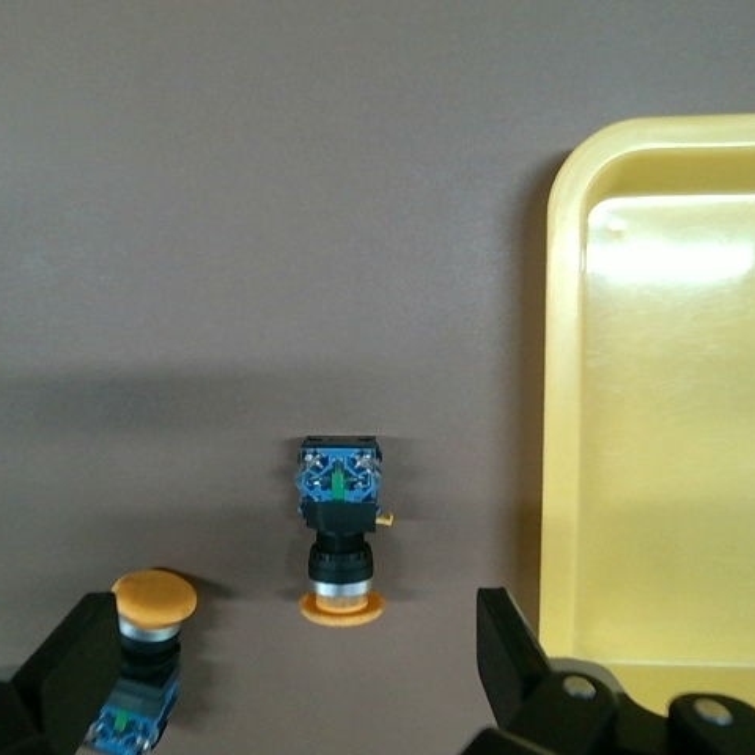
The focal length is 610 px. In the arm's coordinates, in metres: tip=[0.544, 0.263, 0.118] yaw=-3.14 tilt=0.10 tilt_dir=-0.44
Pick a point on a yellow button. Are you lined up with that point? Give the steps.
Yellow button: at (343, 527)
Going straight down, the gripper lands at: (330, 504)
Offset right in the picture ≈ 0.006 m
Offset up in the picture ≈ -0.010 m
Picture right, in the arm's axes = (cos(yaw), sin(yaw)) = (cos(-3.14), sin(-3.14)) = (-1.000, -0.002)
Picture up, in the arm's axes = (-sin(yaw), cos(yaw)) = (0.002, -1.000)
Move = offset right · picture right + offset up · picture up = 0.006 · (-1.000, -0.002) + (-0.010) · (0.002, -1.000) = (-0.006, 0.010) m
Goal = tip + move = (0.544, 0.263) + (-0.006, 0.010) = (0.538, 0.273) m
Distance to move = √((-0.006)² + 0.010²) = 0.012 m
Lined up (within 0.02 m)? 0.012 < 0.02, so yes
